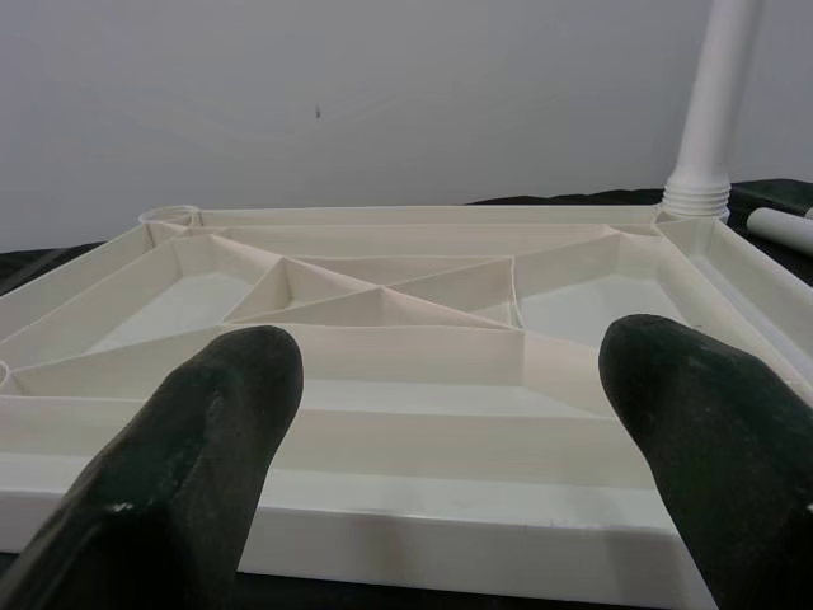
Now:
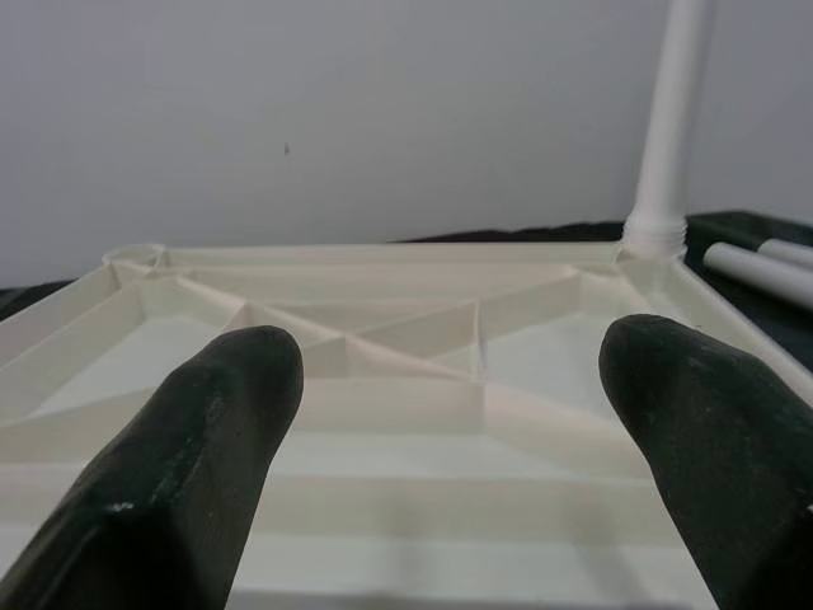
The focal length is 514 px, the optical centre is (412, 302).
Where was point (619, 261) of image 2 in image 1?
[658, 222]
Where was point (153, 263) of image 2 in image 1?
[188, 223]
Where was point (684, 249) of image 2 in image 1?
[726, 212]
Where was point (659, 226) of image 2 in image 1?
[702, 189]
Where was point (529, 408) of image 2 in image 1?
[567, 355]
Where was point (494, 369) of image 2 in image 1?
[530, 324]
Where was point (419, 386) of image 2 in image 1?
[456, 334]
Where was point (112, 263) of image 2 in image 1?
[148, 223]
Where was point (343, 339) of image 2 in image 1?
[378, 291]
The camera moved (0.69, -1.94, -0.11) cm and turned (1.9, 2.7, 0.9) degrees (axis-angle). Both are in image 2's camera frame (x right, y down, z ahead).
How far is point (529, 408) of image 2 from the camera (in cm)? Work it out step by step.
In image 1: (567, 355)
Lens distortion: small
With the camera's turn undone = (567, 355) rotated by (-1.9, -2.7, -0.9) degrees = (542, 369)
Parallax in y = 369 − 408 = -39 px
Pixels from centre = 369 − 302 = 67 px
Depth = (focal length × move down − pixels from centre × move ahead) ÷ parallax = (514 × (-1.94) − 67 × (-0.11)) ÷ (-39) = (-997.16 − (-7.37)) ÷ (-39) = -989.79 ÷ (-39) = 25.4 cm
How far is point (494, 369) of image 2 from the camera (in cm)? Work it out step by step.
In image 1: (530, 324)
Lens distortion: small
With the camera's turn undone = (530, 324) rotated by (-1.9, -2.7, -0.9) degrees = (505, 339)
Parallax in y = 339 − 369 = -30 px
Pixels from centre = 339 − 302 = 37 px
Depth = (focal length × move down − pixels from centre × move ahead) ÷ parallax = (514 × (-1.94) − 37 × (-0.11)) ÷ (-30) = (-997.16 − (-4.07)) ÷ (-30) = -993.09 ÷ (-30) = 33.1 cm
